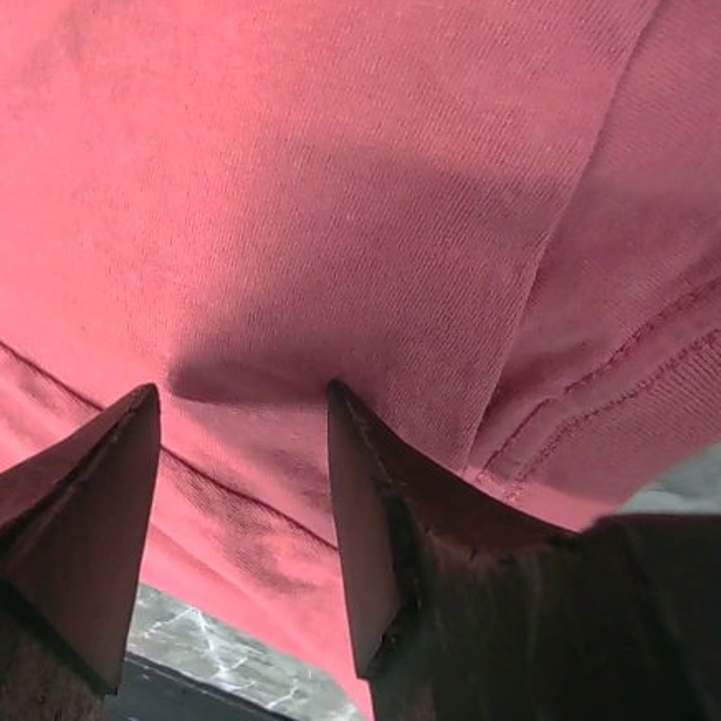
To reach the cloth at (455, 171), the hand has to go right.
